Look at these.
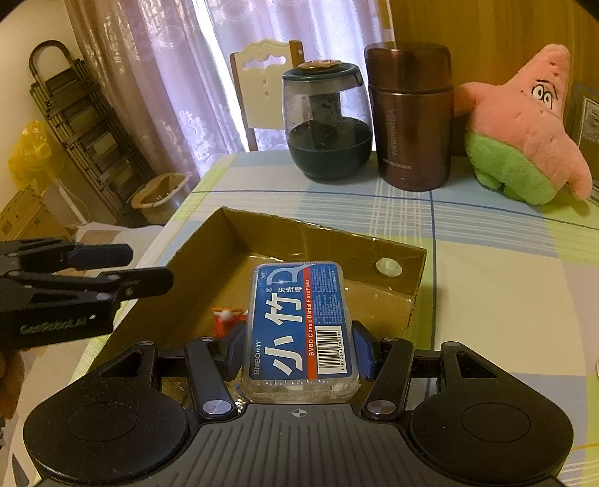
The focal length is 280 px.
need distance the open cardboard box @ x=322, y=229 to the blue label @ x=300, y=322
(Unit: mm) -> 133
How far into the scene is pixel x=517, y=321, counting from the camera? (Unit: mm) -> 199
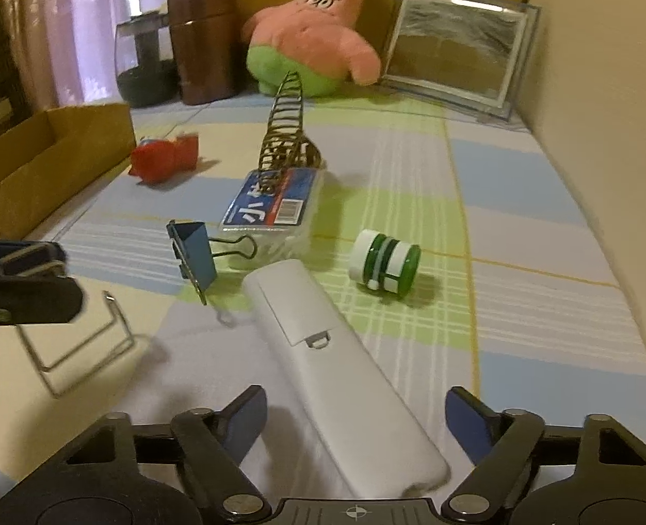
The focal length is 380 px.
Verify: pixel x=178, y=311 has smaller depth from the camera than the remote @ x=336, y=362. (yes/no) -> no
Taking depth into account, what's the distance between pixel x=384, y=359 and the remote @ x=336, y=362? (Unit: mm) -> 30
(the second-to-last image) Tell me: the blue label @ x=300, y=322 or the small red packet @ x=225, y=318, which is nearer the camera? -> blue label
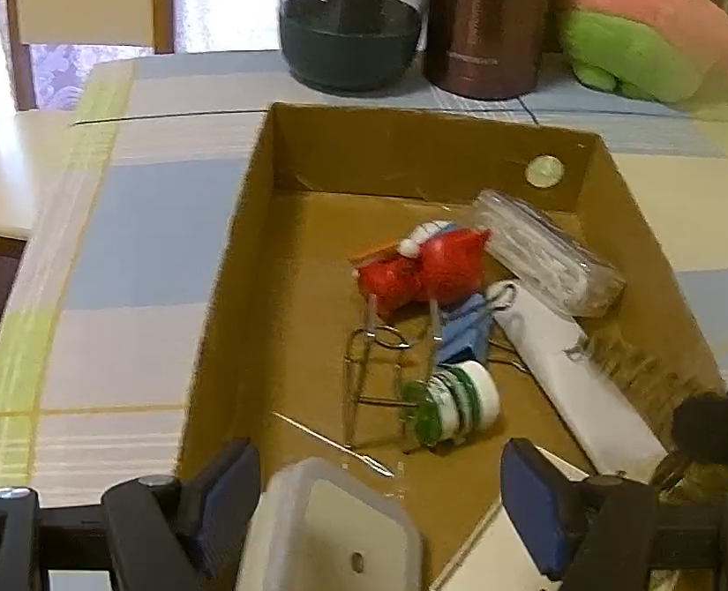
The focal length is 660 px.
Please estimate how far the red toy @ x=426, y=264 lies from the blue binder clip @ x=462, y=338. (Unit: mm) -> 42
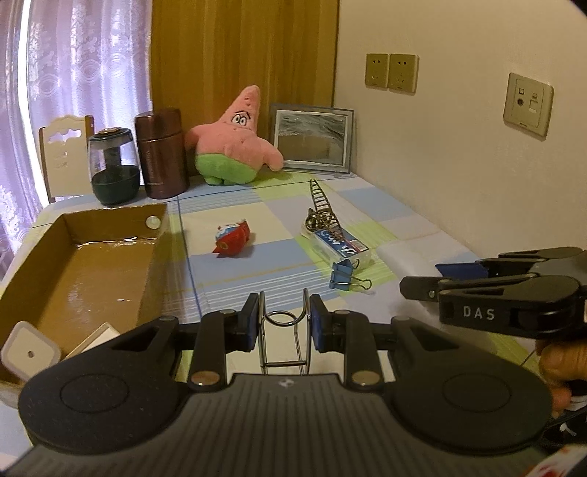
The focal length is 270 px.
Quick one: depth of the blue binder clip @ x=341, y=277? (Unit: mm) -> 343
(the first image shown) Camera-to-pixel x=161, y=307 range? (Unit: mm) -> 243
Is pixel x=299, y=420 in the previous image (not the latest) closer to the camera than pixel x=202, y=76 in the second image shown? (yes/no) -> yes
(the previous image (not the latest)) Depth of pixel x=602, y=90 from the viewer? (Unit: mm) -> 586
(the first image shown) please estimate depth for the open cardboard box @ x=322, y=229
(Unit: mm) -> 244
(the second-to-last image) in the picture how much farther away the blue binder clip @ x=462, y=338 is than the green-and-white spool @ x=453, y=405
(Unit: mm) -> 47
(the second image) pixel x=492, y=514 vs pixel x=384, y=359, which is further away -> pixel x=384, y=359
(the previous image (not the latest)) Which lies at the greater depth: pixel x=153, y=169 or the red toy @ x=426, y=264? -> pixel x=153, y=169
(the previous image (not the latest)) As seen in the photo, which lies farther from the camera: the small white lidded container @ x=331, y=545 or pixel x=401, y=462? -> pixel x=401, y=462
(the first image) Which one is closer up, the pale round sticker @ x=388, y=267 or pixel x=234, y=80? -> pale round sticker @ x=388, y=267
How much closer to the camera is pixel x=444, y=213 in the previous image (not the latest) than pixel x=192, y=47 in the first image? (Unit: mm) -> 605
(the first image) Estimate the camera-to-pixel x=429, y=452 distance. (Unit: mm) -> 40
